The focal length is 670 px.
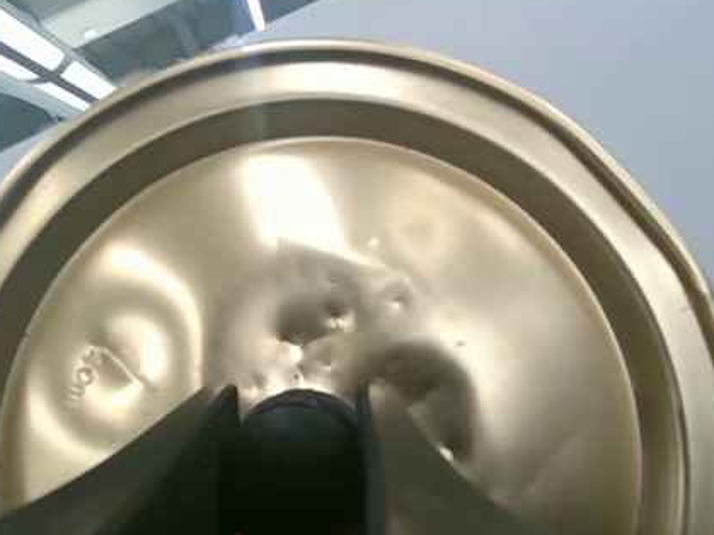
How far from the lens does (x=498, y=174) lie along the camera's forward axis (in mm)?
140

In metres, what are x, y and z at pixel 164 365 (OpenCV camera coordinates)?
(-0.040, 0.020, 0.138)

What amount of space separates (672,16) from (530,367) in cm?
20.0

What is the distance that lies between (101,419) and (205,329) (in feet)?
0.09

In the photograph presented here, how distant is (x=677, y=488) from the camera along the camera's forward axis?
0.13 m

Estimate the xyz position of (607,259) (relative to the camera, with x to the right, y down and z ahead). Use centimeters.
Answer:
(5.1, -0.2, 13.4)

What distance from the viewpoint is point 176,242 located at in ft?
0.47

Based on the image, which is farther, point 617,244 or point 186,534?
point 617,244

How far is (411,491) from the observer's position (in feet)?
0.26

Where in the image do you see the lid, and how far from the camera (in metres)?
(495,285), 0.138 metres

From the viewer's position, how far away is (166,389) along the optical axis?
13.8cm

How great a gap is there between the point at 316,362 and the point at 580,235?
6.0cm

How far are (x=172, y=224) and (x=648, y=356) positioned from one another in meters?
0.10

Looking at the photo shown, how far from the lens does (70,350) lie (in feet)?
0.46

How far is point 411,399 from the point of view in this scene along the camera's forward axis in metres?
0.13

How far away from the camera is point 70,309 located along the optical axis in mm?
142
